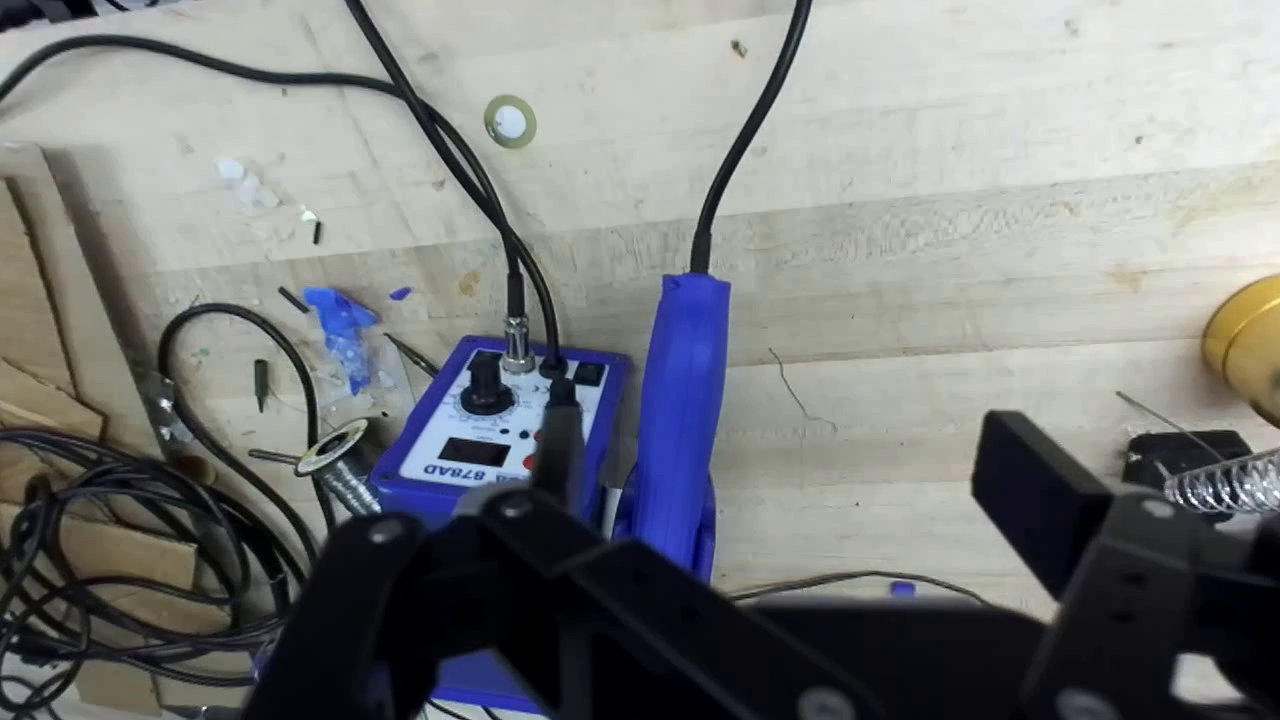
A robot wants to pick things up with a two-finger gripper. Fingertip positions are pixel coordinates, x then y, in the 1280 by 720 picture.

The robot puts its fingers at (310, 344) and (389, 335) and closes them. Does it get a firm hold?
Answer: Yes

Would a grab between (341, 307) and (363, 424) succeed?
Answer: No

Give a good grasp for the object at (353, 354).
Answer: [[312, 339], [385, 336]]

